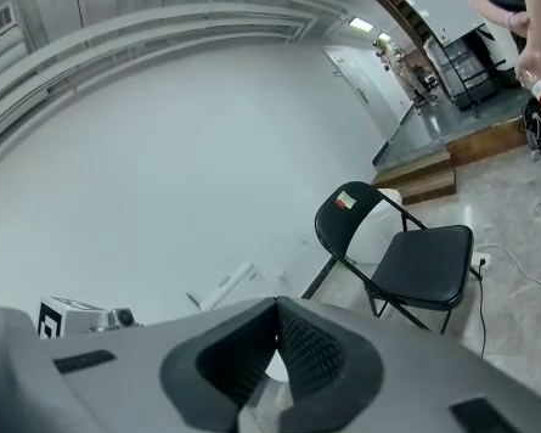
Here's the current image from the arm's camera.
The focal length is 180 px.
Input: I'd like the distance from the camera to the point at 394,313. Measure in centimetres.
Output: 91.0 centimetres
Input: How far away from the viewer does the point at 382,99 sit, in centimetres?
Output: 307.6 centimetres
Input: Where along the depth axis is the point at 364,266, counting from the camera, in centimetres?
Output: 143.2 centimetres
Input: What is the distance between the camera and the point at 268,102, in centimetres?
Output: 172.3 centimetres
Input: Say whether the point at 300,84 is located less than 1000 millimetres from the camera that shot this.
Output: no
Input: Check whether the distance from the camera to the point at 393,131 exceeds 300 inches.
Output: no
